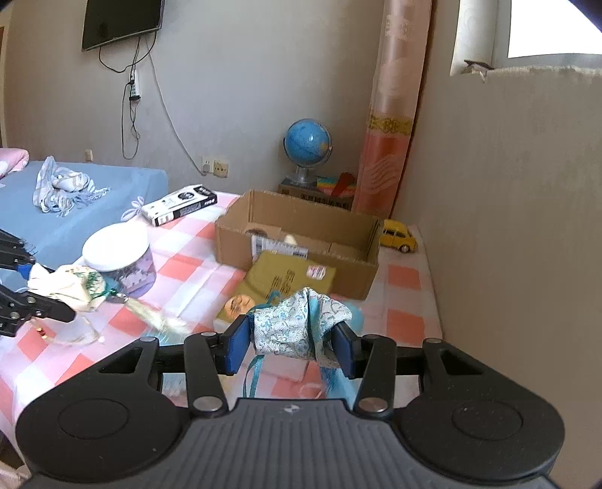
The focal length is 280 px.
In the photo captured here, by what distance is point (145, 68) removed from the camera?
1181 mm

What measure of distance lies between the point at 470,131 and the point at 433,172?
0.635ft

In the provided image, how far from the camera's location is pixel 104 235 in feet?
1.077

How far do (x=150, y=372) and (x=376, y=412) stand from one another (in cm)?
6.0

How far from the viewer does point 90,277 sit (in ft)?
0.650

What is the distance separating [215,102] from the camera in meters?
1.255

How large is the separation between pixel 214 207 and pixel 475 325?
50.9 cm

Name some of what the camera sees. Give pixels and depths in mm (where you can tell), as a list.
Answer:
- open cardboard box (301, 233)
- pale blue patterned pouch (297, 320): 134 mm

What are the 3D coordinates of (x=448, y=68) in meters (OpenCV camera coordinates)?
(0.363, -0.439, 0.461)

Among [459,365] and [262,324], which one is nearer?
[459,365]

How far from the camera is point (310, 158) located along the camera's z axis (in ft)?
3.709

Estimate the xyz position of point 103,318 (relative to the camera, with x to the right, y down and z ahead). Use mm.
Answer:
(-244, 79, 299)

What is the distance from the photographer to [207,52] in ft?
3.599

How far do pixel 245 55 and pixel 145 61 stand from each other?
2.101 feet

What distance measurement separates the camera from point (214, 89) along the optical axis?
1214 mm

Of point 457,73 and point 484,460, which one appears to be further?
point 457,73

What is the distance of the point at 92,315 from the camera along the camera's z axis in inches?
11.73

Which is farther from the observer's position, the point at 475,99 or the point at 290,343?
the point at 475,99
